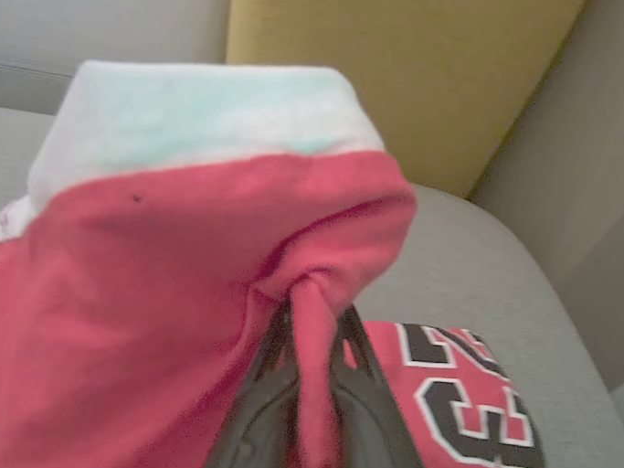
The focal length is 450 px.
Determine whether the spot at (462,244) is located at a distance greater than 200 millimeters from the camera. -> yes
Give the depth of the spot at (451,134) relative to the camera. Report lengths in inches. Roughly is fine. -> 19 inches
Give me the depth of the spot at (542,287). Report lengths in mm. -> 369 millimeters
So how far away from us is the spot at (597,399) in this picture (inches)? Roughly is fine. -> 11 inches
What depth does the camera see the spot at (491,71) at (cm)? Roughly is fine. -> 43 centimeters
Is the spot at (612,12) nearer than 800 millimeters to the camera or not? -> yes
